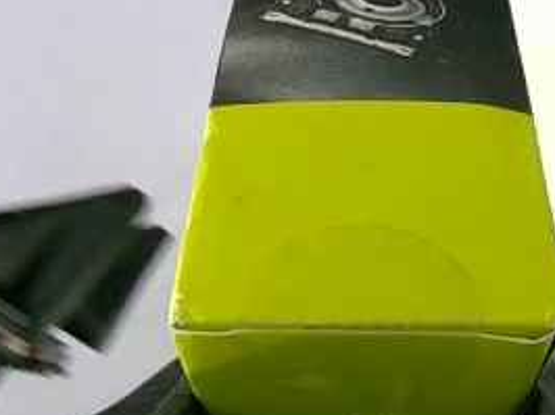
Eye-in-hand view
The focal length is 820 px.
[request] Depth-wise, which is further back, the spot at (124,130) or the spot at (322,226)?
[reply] The spot at (124,130).
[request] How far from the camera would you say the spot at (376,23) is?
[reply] About 14.1 centimetres.
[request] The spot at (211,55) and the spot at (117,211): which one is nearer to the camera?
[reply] The spot at (117,211).
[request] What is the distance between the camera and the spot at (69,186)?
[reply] About 82.0 centimetres.
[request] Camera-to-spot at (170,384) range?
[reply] About 11.9 centimetres.
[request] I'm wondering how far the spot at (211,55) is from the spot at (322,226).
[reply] About 79.3 centimetres.
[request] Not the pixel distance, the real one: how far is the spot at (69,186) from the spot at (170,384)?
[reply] About 72.6 centimetres.
